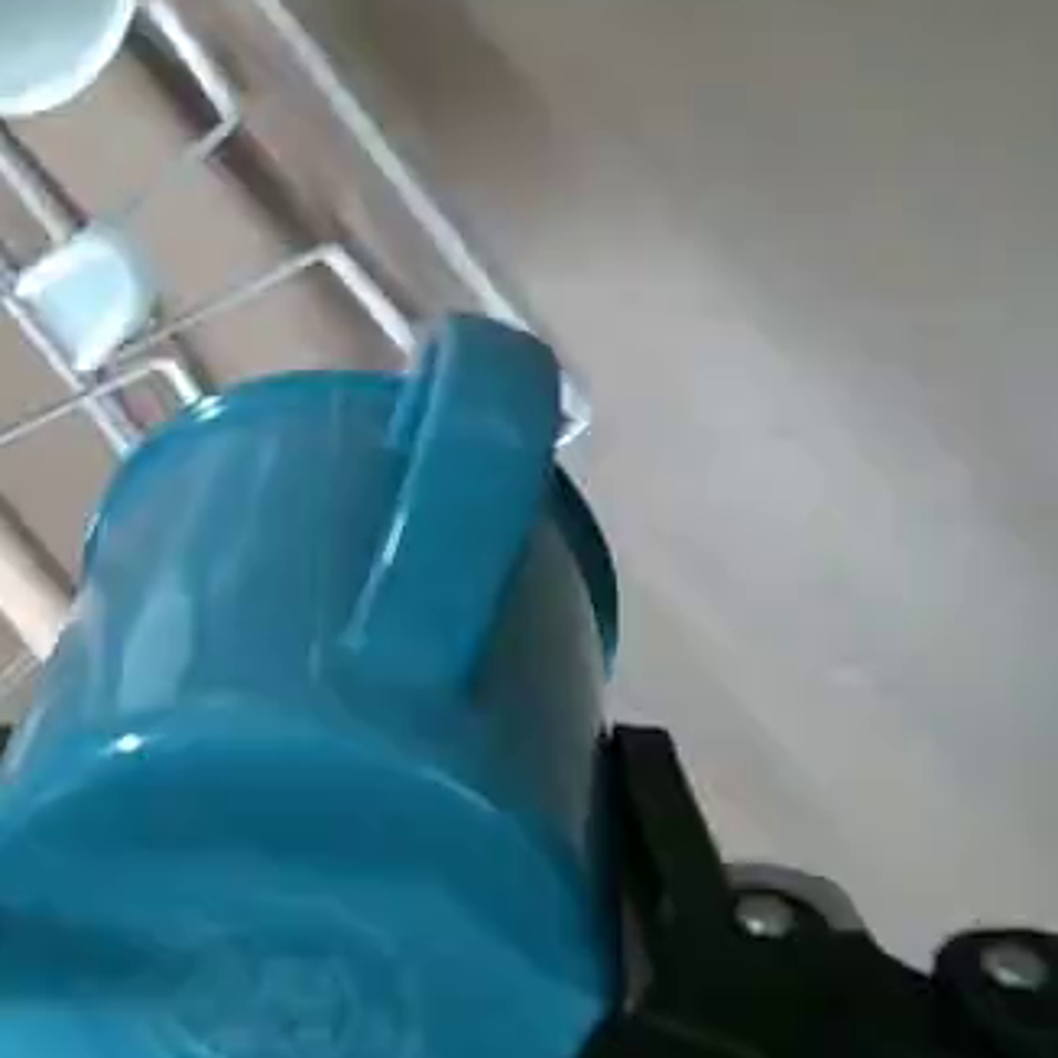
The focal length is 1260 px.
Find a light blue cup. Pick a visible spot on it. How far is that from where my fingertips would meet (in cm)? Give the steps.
Where the fingertips would meet: at (322, 770), depth: about 15.6 cm
Light blue cup: at (277, 871), depth: about 11.0 cm
Ahead = object depth - fingertip depth = 11.0 - 15.6 = -4.6 cm
Right of the fingertips: about -0.1 cm
Down from the fingertips: about -0.6 cm
Straight-line distance = sqrt(ahead^2 + right^2 + down^2) = sqrt((-4.6)^2 + (-0.1)^2 + (-0.6)^2) = 4.6 cm
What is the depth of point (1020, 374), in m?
0.347
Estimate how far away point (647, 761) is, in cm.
13.3
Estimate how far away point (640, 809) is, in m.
0.123
